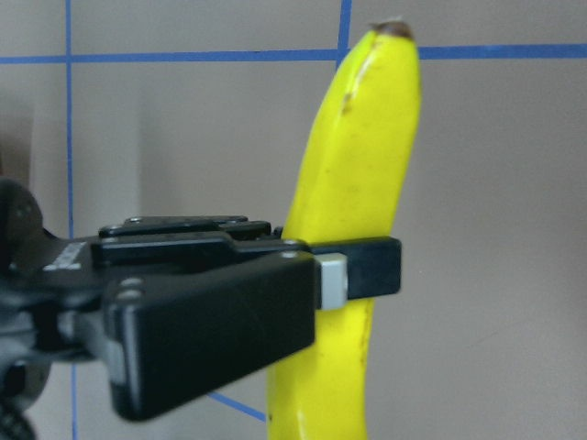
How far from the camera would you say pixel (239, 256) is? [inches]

approx. 5.3 inches

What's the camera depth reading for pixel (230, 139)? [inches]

approx. 18.2 inches

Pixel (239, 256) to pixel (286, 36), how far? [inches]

approx. 13.3 inches

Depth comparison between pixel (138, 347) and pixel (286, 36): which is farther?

pixel (286, 36)

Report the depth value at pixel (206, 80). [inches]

approx. 18.4 inches

